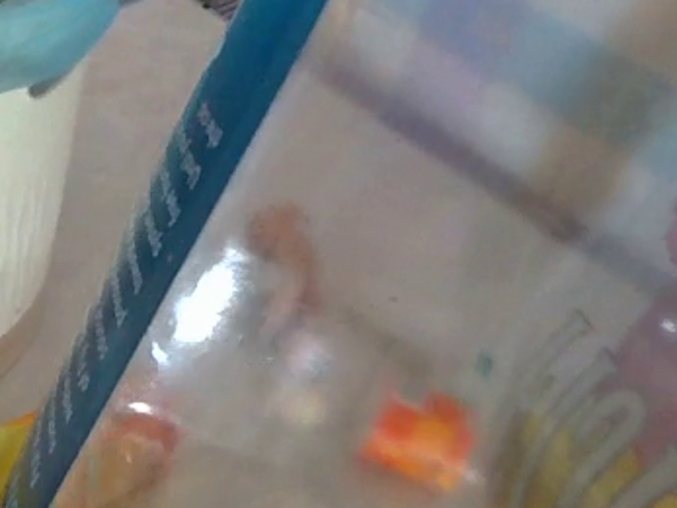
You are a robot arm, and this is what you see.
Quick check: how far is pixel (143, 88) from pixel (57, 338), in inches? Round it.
Roughly 12 inches in a straight line.
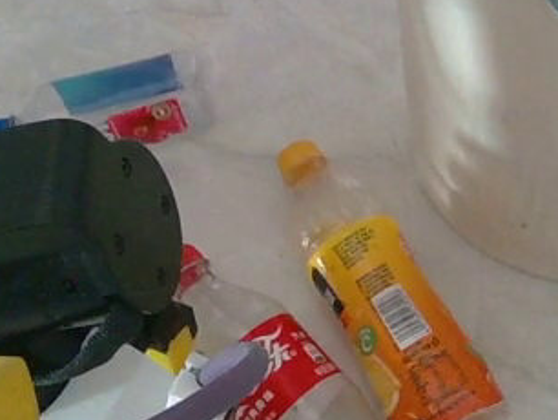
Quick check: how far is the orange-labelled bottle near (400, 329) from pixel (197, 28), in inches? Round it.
Roughly 13 inches in a straight line.
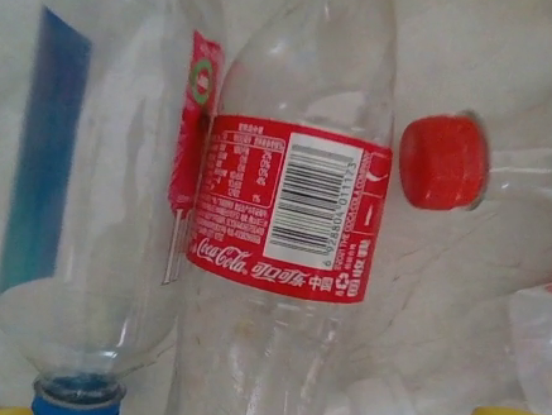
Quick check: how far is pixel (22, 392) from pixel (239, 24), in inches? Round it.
Roughly 7 inches in a straight line.
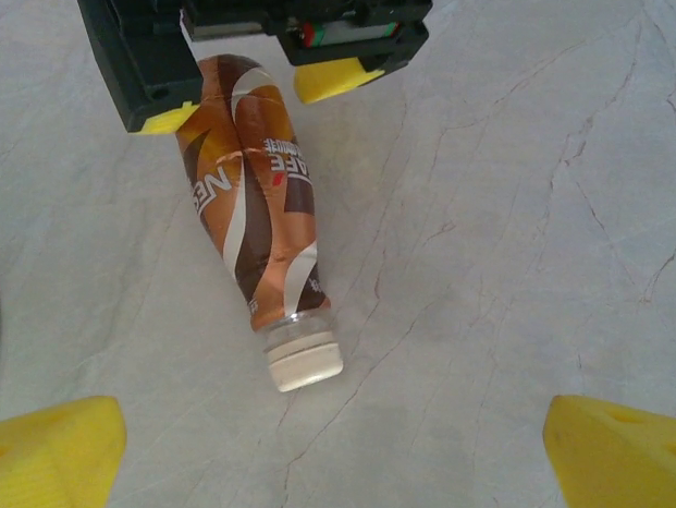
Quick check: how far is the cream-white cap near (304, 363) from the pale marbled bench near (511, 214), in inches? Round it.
Roughly 5 inches in a straight line.
